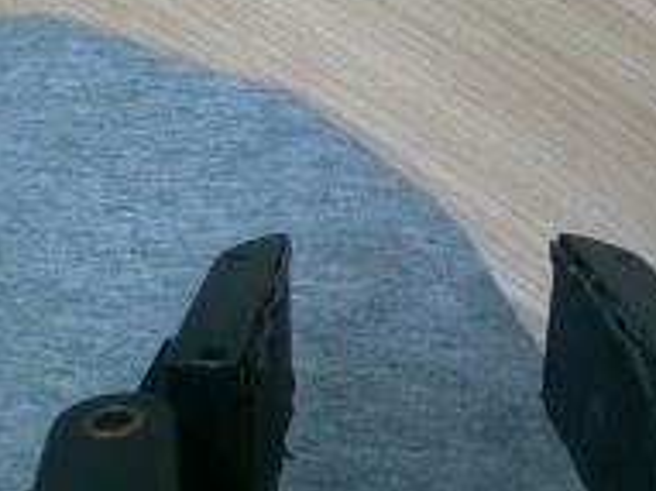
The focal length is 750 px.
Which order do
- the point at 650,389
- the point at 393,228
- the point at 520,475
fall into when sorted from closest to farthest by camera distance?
1. the point at 650,389
2. the point at 520,475
3. the point at 393,228

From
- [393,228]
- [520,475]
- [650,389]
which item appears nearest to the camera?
[650,389]

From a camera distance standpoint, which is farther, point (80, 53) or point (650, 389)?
point (80, 53)

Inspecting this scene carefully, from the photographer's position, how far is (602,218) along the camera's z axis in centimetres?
13.0

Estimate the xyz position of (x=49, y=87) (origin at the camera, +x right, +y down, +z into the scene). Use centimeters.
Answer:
(-4.9, -2.8, 13.5)

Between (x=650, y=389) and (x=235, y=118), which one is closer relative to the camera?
(x=650, y=389)

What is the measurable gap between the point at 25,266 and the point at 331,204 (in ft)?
0.172

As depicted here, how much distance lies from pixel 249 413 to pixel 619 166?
91mm

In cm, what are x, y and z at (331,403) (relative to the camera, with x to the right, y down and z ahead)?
(0.1, 2.4, 11.6)

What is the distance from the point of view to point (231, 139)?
13.0 centimetres

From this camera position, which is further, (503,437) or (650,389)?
(503,437)

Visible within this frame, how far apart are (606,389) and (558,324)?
0.016m

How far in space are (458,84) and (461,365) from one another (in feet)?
0.181

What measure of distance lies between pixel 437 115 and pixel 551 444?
6.6 centimetres

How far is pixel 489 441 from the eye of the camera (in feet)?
0.337

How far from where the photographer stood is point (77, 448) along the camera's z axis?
62 millimetres

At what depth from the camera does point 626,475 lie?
7.2 centimetres

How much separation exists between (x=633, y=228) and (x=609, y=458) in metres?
0.064

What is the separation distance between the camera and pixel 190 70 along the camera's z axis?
134 millimetres

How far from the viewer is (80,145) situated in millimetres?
132

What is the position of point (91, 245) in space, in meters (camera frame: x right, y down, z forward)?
(-0.040, 0.000, 0.127)

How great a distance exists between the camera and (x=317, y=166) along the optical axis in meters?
0.126

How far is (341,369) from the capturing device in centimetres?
11.7
